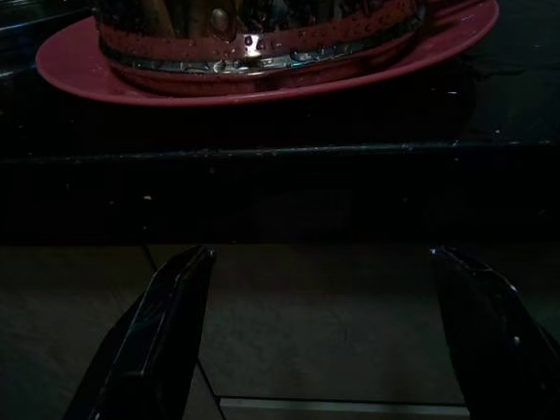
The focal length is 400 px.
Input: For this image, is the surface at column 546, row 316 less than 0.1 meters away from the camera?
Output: Nope
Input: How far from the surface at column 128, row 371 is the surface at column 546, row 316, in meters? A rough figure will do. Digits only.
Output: 0.23
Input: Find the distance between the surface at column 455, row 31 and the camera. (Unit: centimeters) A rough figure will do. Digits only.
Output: 18
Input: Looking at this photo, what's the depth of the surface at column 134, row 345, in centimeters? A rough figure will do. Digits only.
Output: 7
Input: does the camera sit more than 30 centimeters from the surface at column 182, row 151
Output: Nope
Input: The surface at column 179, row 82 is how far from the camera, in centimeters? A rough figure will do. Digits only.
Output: 16
